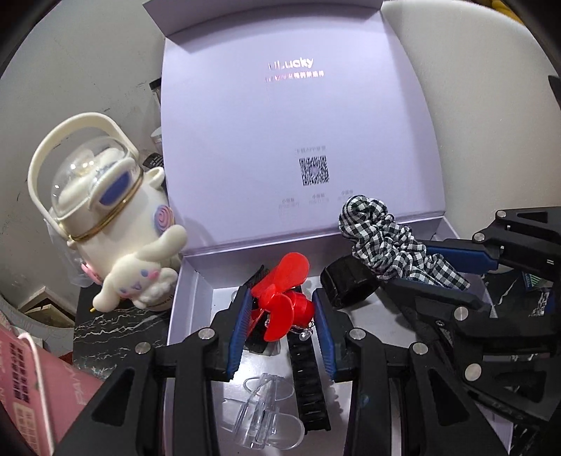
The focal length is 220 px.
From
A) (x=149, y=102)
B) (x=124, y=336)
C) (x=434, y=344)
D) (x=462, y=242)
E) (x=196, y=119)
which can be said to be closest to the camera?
(x=462, y=242)

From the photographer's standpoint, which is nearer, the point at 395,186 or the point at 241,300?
the point at 241,300

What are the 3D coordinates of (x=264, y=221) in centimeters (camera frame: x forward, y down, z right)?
(15.0, -1.1, -1.0)

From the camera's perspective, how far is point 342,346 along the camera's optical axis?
2.89 inches

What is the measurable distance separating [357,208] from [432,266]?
0.181ft

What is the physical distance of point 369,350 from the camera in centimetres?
6.7

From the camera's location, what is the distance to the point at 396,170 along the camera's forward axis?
0.452ft

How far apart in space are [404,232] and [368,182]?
4.9 cm

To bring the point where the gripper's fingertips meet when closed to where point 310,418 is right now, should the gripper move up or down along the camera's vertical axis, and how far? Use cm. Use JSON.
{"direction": "down", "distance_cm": 7.4}

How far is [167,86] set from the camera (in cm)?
13.1

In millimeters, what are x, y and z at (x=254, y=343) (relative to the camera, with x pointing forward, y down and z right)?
(149, 81, -19)

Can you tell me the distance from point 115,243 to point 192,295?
73mm

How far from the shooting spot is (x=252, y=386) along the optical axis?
0.136 m

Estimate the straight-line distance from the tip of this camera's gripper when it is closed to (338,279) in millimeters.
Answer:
47

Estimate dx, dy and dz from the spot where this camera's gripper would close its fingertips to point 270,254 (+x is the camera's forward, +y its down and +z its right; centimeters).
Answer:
(3.1, -2.2, -0.7)

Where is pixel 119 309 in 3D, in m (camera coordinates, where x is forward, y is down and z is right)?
(0.199, 0.088, -0.196)

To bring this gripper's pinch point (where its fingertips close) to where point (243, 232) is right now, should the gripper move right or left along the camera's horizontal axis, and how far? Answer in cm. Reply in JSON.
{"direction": "left", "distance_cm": 2.5}

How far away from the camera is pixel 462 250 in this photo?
8.5cm

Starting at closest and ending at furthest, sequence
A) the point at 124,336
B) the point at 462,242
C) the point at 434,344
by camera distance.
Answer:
the point at 462,242, the point at 434,344, the point at 124,336

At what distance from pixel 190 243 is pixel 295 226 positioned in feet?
0.264

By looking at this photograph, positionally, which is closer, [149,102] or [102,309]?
[102,309]

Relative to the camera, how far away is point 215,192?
5.78 inches

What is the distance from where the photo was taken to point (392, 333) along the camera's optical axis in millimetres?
144

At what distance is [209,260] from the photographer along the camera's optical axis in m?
0.162

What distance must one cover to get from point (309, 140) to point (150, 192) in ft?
0.396

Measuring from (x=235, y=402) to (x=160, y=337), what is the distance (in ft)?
0.326

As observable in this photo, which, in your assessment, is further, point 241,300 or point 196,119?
point 196,119
